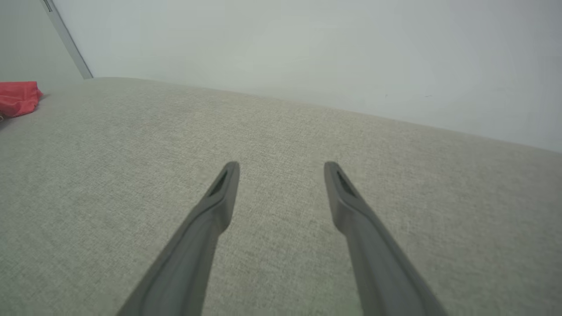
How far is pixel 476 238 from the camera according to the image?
0.138 metres

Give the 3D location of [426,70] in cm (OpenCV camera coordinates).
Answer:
(25.1, -14.5, 35.9)

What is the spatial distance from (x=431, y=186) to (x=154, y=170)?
245mm

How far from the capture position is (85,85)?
0.421 meters

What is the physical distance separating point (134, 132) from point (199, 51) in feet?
1.181

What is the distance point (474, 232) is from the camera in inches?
5.57

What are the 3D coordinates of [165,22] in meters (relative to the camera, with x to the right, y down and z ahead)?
(-0.282, -0.327, 0.517)

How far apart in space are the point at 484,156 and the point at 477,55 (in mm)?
215

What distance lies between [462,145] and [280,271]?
0.238 meters

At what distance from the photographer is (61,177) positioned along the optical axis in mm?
195

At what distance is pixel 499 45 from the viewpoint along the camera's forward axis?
30.0 cm

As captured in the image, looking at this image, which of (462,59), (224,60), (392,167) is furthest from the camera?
(224,60)

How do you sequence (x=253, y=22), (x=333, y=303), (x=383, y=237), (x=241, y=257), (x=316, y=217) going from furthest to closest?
(x=253, y=22) → (x=316, y=217) → (x=241, y=257) → (x=333, y=303) → (x=383, y=237)

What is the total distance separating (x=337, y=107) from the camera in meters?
0.463

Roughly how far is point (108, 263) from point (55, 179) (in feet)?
0.416

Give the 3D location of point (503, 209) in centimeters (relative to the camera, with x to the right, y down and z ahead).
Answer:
(17.3, 4.2, 15.6)

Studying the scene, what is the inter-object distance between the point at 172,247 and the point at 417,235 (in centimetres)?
15.0

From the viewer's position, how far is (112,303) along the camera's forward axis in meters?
0.116

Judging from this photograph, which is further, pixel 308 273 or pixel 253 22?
pixel 253 22

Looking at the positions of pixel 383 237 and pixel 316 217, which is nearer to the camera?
pixel 383 237

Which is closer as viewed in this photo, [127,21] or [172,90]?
[172,90]

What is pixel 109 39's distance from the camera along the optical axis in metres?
0.635

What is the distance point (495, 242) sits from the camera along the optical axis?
136 mm
